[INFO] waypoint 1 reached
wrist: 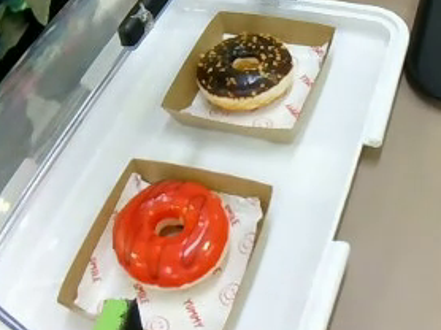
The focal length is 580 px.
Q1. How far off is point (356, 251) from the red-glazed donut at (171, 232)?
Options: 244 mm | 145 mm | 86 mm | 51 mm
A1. 145 mm

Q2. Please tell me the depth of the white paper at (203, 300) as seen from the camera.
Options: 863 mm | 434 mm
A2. 434 mm

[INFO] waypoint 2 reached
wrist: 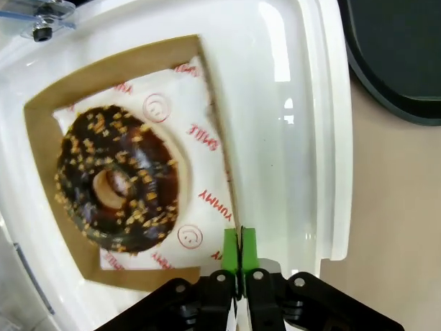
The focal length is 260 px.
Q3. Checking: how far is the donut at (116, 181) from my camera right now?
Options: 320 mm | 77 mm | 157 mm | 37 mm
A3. 157 mm

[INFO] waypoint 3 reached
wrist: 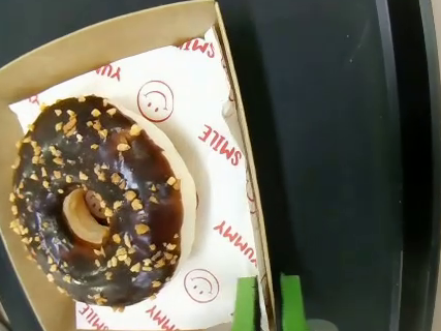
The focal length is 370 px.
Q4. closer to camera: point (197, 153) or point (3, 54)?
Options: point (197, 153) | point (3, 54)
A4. point (197, 153)

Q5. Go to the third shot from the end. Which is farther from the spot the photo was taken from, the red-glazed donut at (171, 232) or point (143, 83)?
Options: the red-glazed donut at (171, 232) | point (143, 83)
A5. point (143, 83)

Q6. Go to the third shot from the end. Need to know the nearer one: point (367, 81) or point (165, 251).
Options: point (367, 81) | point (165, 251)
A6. point (165, 251)

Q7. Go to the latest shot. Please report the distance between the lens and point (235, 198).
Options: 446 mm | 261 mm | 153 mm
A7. 153 mm

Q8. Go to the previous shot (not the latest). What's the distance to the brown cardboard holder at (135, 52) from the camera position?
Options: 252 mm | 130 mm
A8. 130 mm

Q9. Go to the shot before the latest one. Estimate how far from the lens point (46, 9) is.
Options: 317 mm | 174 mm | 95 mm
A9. 95 mm

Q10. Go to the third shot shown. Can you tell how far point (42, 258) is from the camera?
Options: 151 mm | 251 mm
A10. 151 mm

